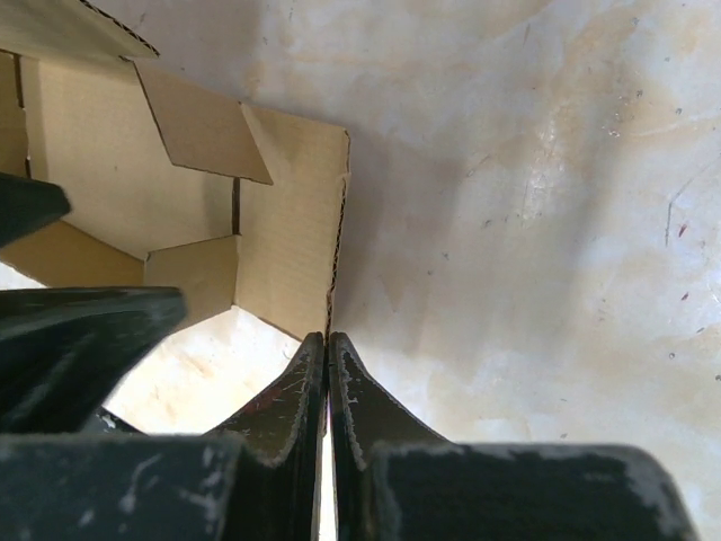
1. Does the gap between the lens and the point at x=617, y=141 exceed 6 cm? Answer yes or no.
Yes.
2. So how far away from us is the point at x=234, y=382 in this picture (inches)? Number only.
9.5
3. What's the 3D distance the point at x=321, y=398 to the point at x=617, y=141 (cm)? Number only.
10.9
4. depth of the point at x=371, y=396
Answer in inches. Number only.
3.7
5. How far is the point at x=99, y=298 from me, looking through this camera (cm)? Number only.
12.3
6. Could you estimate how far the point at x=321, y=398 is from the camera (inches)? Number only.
3.9
